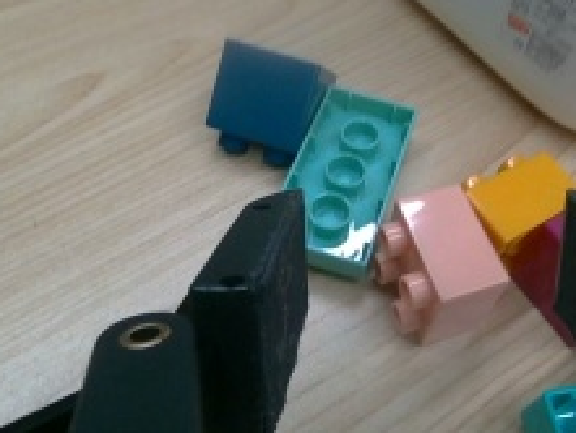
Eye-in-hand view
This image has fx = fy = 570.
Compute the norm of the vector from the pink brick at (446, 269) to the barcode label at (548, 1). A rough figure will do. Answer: I'd say 9 cm.
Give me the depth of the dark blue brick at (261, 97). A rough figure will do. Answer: 18 cm, roughly.
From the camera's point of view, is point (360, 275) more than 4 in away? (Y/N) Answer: Y
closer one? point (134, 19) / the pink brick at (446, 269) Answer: The pink brick at (446, 269), it seems.
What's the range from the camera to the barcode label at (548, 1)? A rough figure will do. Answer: Somewhere near 16 cm.
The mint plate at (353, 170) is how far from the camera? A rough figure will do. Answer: About 18 cm.
